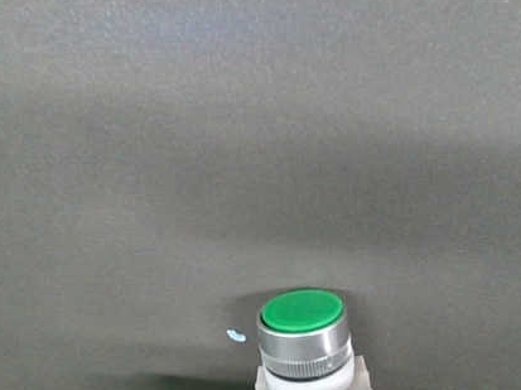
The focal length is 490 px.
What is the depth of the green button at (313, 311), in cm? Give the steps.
Real span ≈ 2.3 cm
Edges: (263, 311), (342, 311)
Span in pixels = 342 − 263 = 79 px
Distance = focal length × real span / span in pixels = 490 × 2.3 / 79 = 14.3 cm
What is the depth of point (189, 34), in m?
0.133
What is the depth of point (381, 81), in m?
0.136
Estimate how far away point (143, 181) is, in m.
0.147
